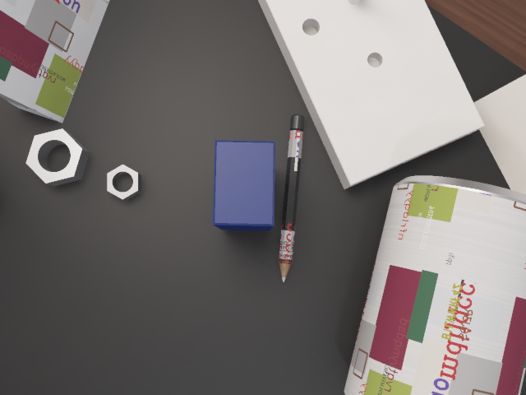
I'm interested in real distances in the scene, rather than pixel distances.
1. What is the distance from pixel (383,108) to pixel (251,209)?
4.0 in
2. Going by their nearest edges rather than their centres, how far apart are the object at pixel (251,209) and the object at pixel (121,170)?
1.7 in
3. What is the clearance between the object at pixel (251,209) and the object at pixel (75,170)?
2.9 in
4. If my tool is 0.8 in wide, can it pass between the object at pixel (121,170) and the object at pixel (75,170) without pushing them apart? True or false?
false
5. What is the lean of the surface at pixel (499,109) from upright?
41°
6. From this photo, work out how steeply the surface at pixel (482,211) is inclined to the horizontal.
15°
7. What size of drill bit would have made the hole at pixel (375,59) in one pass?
0.3 in
